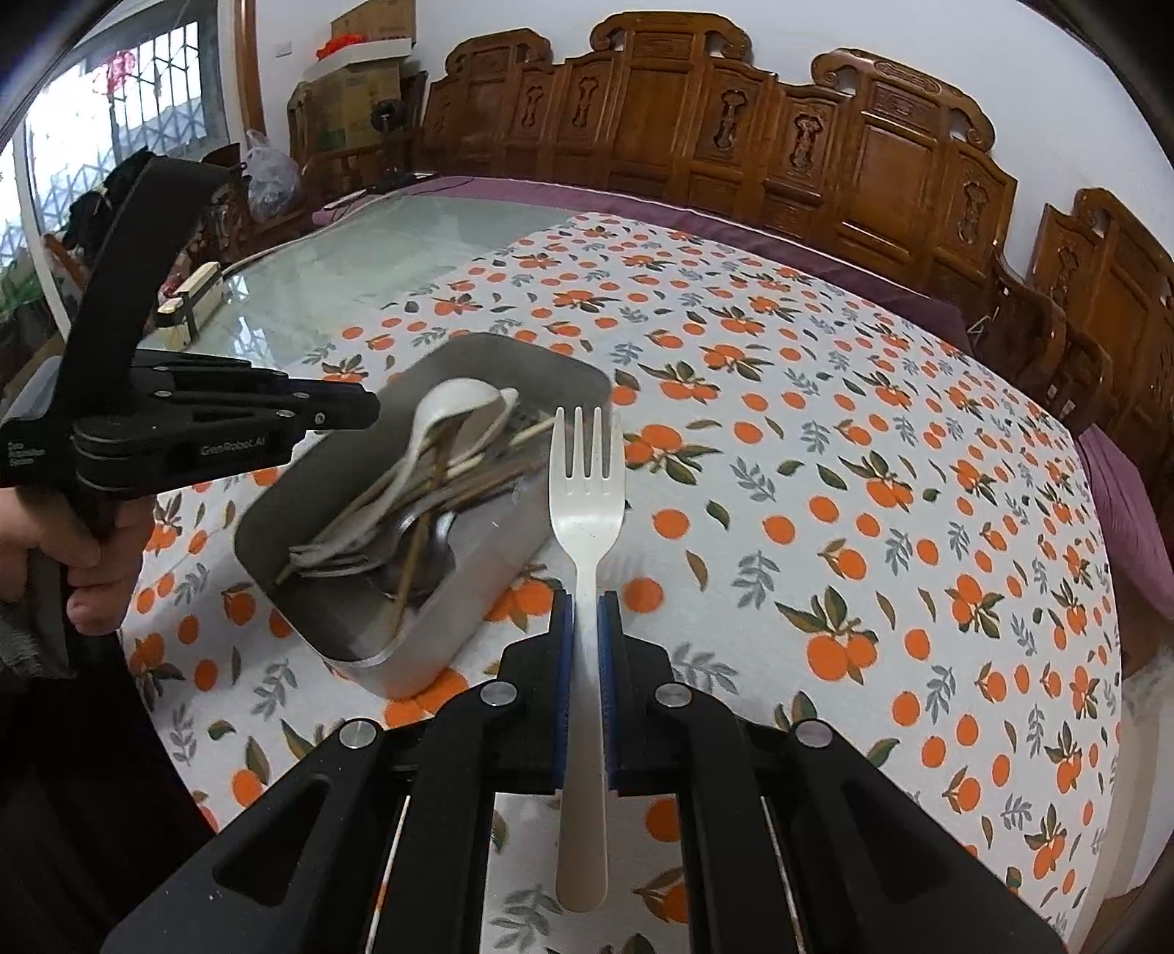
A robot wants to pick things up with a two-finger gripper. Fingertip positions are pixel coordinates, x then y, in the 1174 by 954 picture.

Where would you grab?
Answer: [[410, 611], [504, 638]]

